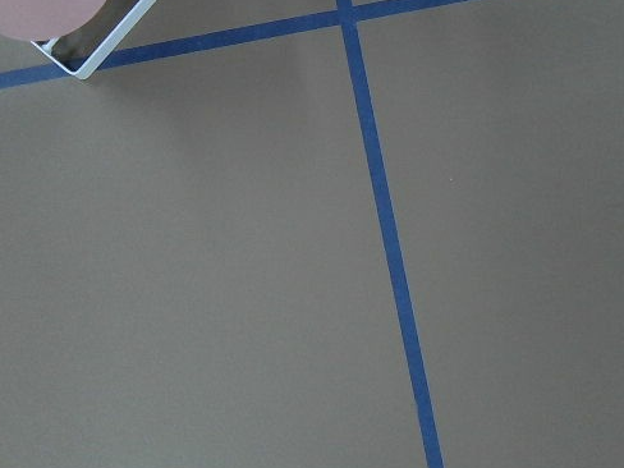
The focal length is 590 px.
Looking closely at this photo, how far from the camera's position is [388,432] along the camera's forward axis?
0.381 metres

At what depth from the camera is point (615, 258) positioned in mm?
373

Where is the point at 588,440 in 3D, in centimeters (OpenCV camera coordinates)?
(17.8, 13.3, 37.8)

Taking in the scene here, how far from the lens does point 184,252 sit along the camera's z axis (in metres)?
0.381

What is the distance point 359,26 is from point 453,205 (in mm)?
129

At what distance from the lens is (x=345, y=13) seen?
373 millimetres

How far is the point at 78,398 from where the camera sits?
38.6 centimetres

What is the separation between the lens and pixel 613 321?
37.5 centimetres

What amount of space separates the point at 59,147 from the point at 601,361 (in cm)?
37.0

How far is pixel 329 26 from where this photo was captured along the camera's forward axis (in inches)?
14.69

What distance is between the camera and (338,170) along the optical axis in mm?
376

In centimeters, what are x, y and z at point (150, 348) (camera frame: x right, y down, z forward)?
(-10.1, 7.2, 38.3)

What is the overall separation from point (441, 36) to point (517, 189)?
0.109 meters

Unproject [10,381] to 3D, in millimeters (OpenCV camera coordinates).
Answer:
(-188, 92, 386)

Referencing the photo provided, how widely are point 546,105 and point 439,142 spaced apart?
0.073m

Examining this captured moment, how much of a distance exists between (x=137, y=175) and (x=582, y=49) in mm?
295

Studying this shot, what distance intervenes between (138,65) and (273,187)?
0.372 feet

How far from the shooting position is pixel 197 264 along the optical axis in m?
0.381
